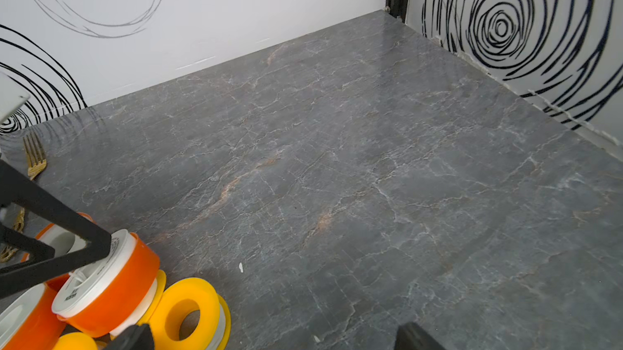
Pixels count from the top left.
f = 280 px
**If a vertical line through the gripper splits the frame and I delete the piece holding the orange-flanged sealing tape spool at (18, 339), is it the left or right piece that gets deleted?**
Left.

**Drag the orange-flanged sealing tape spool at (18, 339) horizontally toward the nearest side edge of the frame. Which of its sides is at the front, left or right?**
Left.

